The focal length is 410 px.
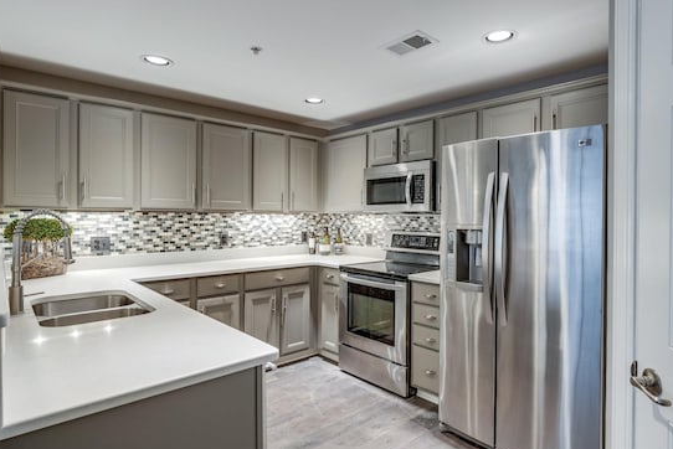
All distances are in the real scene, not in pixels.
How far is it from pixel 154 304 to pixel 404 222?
93.4 inches

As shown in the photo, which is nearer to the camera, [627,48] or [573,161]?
[627,48]

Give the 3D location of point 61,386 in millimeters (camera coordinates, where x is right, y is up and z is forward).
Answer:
(-702, -414, 1097)

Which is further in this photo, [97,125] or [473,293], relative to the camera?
[97,125]

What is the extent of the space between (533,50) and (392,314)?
1977mm

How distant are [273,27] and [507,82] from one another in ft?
5.64

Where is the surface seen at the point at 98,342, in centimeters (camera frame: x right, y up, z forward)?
(-80, -40, 143)

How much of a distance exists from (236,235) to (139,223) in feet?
2.85

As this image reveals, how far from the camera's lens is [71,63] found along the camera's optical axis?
108 inches

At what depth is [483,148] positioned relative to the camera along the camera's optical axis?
2.23m

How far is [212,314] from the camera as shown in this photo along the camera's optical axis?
10.6 ft

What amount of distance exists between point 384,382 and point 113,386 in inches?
91.7

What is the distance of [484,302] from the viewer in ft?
7.34

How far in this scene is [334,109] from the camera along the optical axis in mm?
3800

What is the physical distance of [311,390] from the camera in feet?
10.3

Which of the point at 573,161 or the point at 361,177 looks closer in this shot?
the point at 573,161

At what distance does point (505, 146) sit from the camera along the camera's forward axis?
2.12m

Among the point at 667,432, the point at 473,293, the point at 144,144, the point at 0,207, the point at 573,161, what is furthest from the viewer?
the point at 144,144

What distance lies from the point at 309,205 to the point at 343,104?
1.12 metres

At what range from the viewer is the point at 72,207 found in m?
2.99

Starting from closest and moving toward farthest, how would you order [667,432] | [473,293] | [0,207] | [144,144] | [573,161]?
[667,432], [573,161], [473,293], [0,207], [144,144]

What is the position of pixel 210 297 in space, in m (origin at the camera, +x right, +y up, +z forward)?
(-0.96, -0.56, 3.21)

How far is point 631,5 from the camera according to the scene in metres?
1.11
